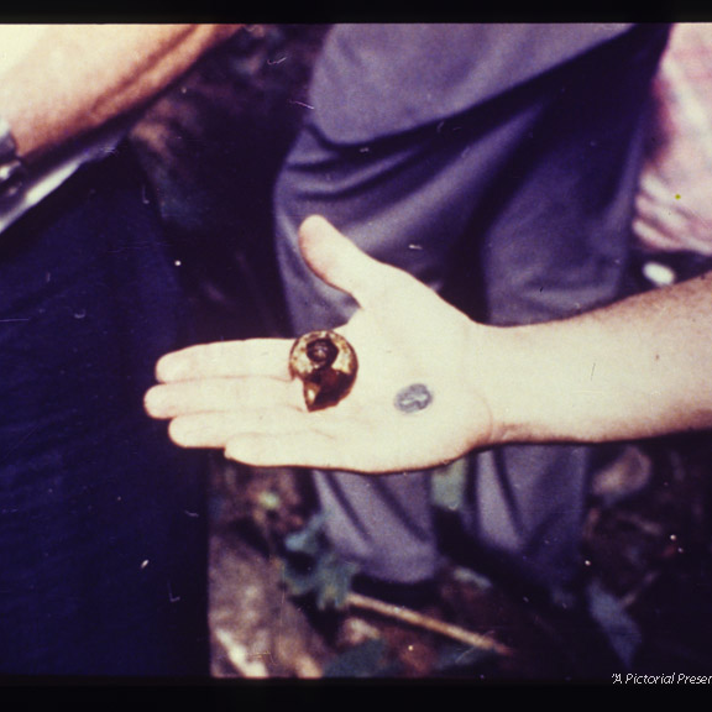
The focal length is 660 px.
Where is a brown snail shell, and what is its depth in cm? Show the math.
Pixel: (323, 367)
Endpoints: (317, 331), (330, 406)
Size in pixels = √((330 − 317)² + (406 − 331)²) = 76 px
Real size ≈ 4.6 cm
Depth = focal length × real size / size in pixels = 660 × 4.6 / 76 = 39.9 cm
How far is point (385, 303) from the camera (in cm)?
40.5
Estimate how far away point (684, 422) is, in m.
0.394
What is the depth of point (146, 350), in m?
0.410
